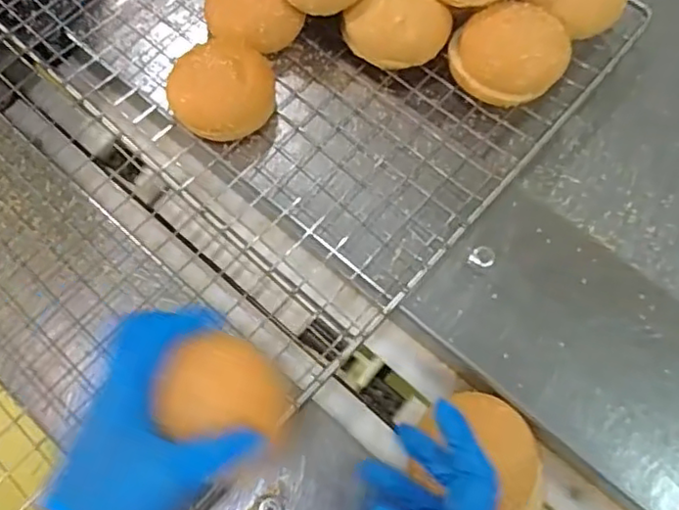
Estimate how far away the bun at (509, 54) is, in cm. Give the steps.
Edge pixels: (446, 54), (572, 54)
Physical size ≈ 10.8 cm
Apparent size = 572 − 446 = 126 px
Focal length ≈ 630 px
Depth = focal length × physical size / apparent size = 630 × 10.8 / 126 = 54.0 cm
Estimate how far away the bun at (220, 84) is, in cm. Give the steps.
Edge pixels: (165, 90), (275, 90)
Physical size ≈ 9.4 cm
Apparent size = 275 − 165 = 110 px
Depth = focal length × physical size / apparent size = 630 × 9.4 / 110 = 53.8 cm
